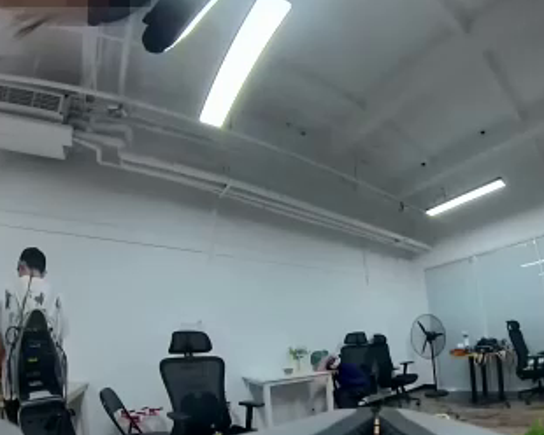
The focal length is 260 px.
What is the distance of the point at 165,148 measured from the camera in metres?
3.285

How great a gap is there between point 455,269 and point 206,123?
14.129 feet

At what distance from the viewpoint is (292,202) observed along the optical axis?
3.267m

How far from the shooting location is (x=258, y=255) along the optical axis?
3526mm

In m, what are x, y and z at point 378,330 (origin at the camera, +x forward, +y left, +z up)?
(3.672, -1.597, -1.776)

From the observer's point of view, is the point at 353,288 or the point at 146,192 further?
the point at 353,288

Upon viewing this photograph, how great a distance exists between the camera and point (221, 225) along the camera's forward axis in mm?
3503

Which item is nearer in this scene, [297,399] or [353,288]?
[297,399]

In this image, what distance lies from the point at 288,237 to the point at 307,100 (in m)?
1.788

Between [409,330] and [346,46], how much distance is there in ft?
14.186

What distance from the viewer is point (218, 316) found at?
300.0cm

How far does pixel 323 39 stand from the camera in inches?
97.54

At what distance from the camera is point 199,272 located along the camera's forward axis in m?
3.153

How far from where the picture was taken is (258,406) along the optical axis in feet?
5.465

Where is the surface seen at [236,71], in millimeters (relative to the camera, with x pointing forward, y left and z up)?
(1866, 288, 994)

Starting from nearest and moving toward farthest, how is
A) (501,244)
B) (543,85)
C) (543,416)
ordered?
(543,416)
(543,85)
(501,244)

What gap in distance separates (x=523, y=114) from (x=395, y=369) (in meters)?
4.210

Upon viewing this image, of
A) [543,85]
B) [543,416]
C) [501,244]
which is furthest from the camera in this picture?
[501,244]

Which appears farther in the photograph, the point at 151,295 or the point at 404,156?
the point at 404,156

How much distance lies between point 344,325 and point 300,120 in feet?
9.449

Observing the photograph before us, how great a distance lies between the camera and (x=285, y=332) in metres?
3.180

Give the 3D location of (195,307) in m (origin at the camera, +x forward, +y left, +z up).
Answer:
(2.960, 0.882, -0.953)

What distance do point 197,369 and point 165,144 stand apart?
248.3cm
